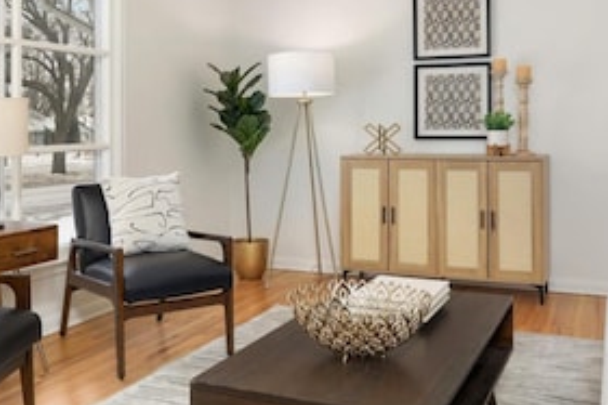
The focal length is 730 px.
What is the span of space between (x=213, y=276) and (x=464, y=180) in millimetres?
1935

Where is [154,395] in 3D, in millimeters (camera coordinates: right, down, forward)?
(-615, 779, 3091)

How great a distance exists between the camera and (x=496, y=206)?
15.3 feet

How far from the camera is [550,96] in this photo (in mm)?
4882

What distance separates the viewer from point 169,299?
346cm

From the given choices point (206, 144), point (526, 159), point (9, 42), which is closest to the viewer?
point (9, 42)

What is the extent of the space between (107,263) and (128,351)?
46 cm

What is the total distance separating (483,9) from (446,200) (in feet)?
4.41

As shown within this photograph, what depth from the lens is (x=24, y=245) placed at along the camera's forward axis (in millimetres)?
3277

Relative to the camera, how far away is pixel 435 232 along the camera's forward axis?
190 inches

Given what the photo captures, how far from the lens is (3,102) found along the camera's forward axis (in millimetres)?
3181

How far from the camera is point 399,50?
206 inches

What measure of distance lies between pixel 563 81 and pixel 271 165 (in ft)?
7.27

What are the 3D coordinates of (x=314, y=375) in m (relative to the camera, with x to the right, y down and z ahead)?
(0.03, 0.45, 2.02)

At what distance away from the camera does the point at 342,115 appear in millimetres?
5466

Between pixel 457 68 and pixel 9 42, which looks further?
pixel 457 68

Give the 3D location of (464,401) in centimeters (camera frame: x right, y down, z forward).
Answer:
(45, 55, 216)

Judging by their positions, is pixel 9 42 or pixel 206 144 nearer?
pixel 9 42

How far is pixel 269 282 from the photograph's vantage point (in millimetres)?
5306

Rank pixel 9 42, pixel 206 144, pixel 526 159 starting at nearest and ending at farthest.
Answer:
pixel 9 42 → pixel 526 159 → pixel 206 144

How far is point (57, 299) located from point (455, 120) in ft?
9.34

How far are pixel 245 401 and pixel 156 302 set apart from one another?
5.31 feet
